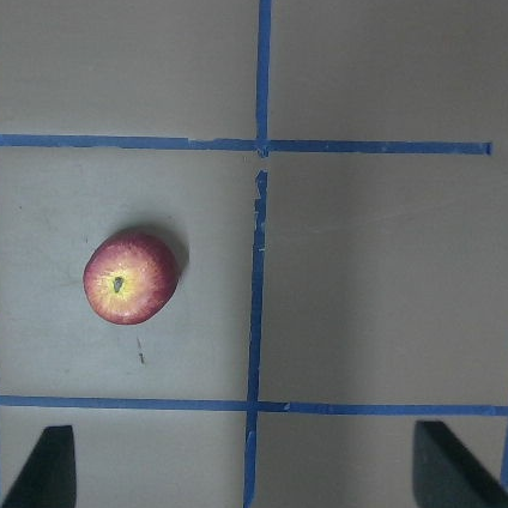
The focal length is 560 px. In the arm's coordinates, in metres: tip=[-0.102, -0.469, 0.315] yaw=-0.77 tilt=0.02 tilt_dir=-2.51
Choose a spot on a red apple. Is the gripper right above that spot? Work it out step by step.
Red apple: pixel (131, 272)
Going straight down, the gripper lands at: (215, 250)
Error right in the image ≈ -0.067 m
Error up in the image ≈ -0.006 m
Image right, in the arm's axes = (cos(yaw), sin(yaw)) = (cos(-0.77), sin(-0.77)) = (0.718, -0.696)
Image up, in the arm's axes = (-sin(yaw), cos(yaw)) = (0.696, 0.718)
Move = error right * image right + error up * image up = -0.067 * (0.718, -0.696) + (-0.006) * (0.696, 0.718) = (-0.052, 0.042) m
New position = tip + move = (-0.102, -0.469) + (-0.052, 0.042) = (-0.154, -0.427) m
Distance to move = sqrt((-0.052)^2 + 0.042^2) = 0.067 m
Lined up (within 0.02 m)? 0.067 >= 0.02, so no
